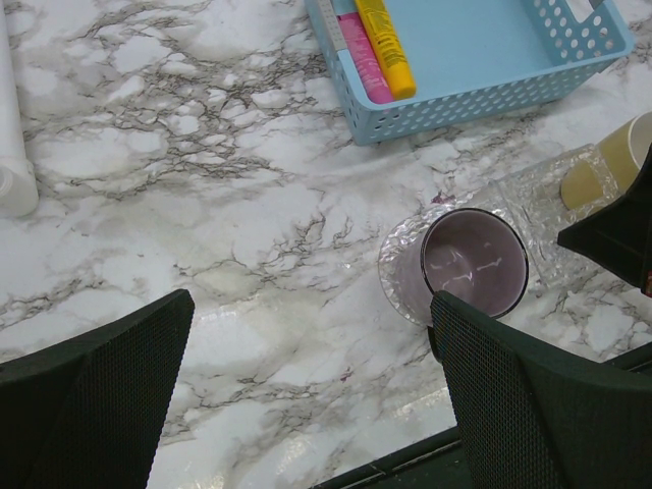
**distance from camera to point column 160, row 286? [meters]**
0.361 metres

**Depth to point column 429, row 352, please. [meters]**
0.376 metres

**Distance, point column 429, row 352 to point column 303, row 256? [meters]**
0.151 metres

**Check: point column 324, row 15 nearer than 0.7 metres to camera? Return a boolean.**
True

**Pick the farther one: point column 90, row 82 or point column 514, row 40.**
Point column 514, row 40

